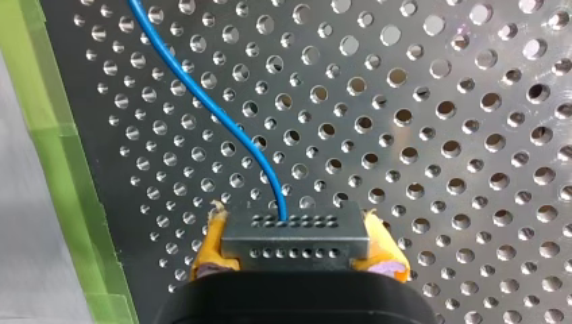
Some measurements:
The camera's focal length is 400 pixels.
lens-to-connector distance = 11 cm.
